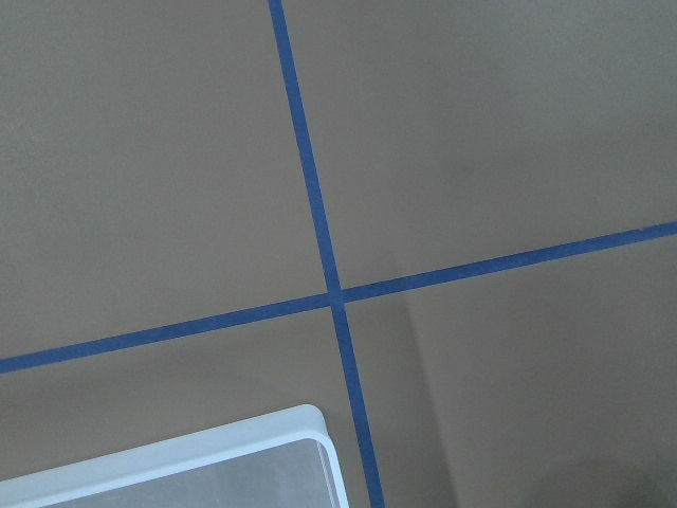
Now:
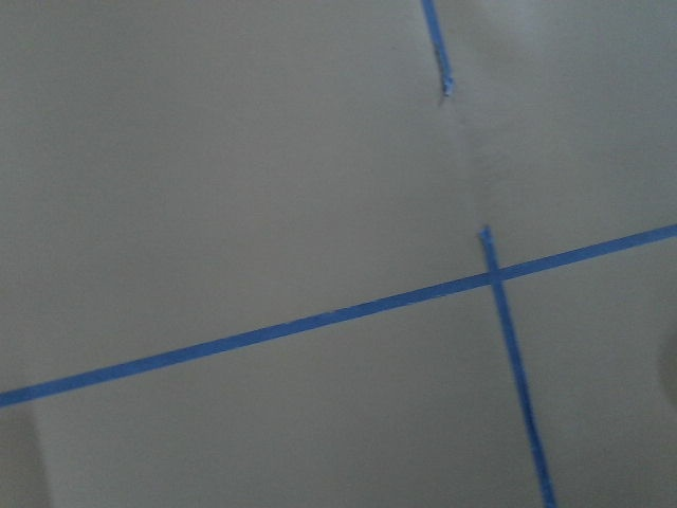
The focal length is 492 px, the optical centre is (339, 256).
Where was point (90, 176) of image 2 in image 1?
[481, 56]
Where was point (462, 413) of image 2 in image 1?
out of view
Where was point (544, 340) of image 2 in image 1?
out of view
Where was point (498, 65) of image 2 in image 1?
out of view
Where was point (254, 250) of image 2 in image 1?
[643, 142]
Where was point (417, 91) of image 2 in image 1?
out of view
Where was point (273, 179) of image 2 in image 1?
[663, 69]
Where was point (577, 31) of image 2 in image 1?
out of view
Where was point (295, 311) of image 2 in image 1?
out of view
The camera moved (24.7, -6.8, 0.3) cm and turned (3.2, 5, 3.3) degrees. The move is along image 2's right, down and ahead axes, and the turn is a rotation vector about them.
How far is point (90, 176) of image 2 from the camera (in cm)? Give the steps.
In image 1: (481, 56)
Lens distortion: small
Without the rotation = (481, 56) rotated by (-3.2, -5, -3.3) degrees = (423, 85)
Parallax in x = 423 - 90 = 333 px
Pixels from centre = 423 - 339 = 84 px
Depth = (focal length * move right - pixels from centre * move ahead) / parallax = (492 * 24.7 - 84 * 0.3) / 333 = (12152.4 - 25.2) / 333 = 12127.2 / 333 = 36.4 cm
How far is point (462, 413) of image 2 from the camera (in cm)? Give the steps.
In image 1: out of view, so can't triangulate
Estimated depth ≈ 37.6 cm
